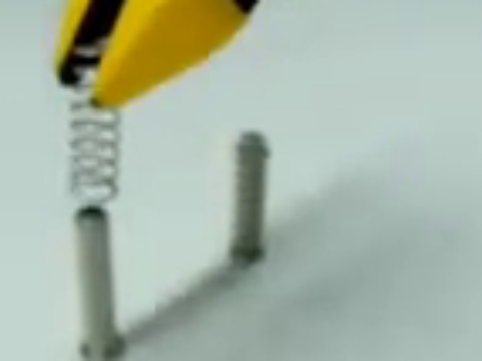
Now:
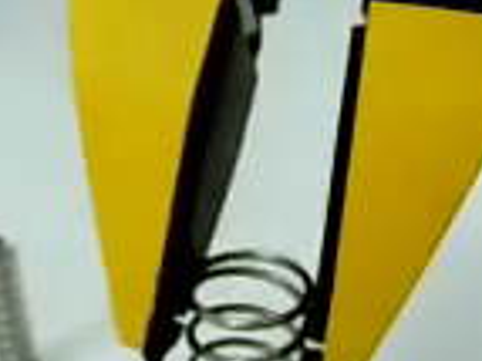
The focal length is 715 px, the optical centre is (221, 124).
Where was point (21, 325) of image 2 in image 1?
[108, 297]
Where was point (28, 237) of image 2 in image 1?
[116, 219]
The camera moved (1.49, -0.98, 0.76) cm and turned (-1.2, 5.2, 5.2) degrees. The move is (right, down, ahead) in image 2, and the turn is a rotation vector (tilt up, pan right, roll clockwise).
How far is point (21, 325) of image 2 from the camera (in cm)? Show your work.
Match in image 1: (108, 297)
Lens distortion: too large to triangulate
Estimated depth ≈ 23.4 cm
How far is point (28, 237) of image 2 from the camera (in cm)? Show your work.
Match in image 1: (116, 219)
Lens distortion: too large to triangulate
Estimated depth ≈ 34.2 cm
